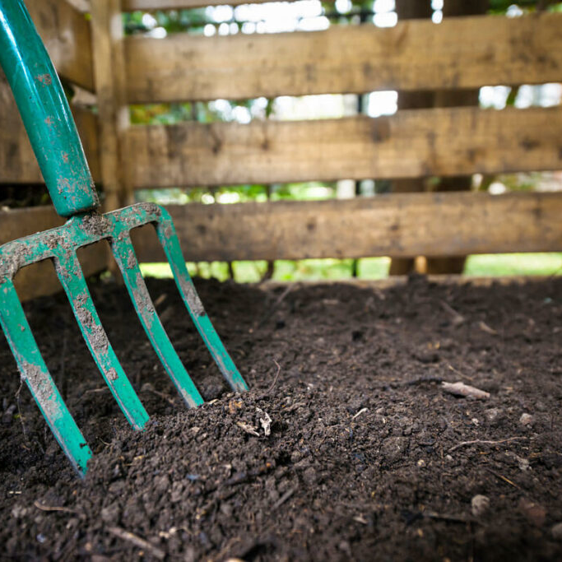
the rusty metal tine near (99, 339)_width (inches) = 0.8
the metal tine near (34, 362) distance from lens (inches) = 21.7
